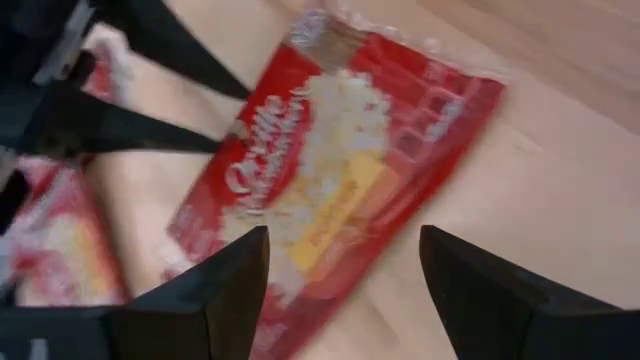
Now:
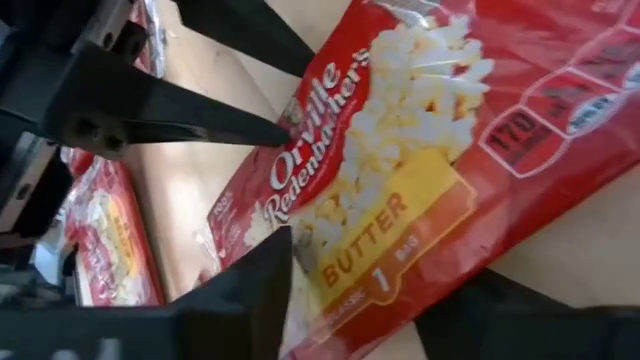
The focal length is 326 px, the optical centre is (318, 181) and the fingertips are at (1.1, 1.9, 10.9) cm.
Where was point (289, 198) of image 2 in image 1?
[257, 197]
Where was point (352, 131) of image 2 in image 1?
[306, 144]
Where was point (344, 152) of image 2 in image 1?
[302, 159]
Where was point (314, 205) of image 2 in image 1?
[284, 198]
